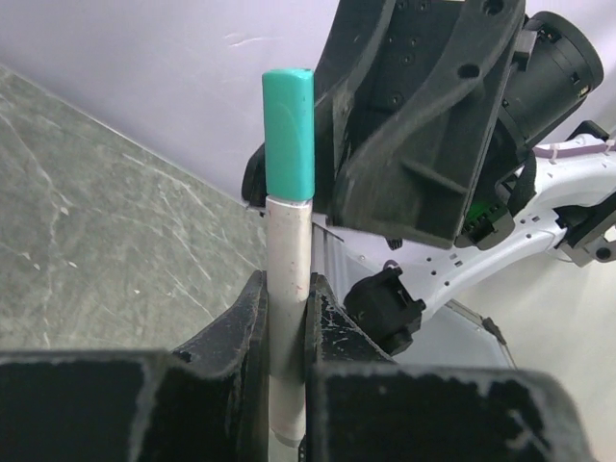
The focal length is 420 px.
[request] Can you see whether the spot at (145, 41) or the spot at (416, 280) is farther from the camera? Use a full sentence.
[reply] Between the spot at (145, 41) and the spot at (416, 280), the greater distance from the camera belongs to the spot at (145, 41).
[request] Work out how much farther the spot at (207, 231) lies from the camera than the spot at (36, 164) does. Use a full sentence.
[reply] The spot at (207, 231) sits deeper in the scene than the spot at (36, 164), by 104 mm.
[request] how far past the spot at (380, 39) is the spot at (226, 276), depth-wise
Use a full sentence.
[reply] From the camera, the spot at (226, 276) is more distant than the spot at (380, 39) by 374 mm.
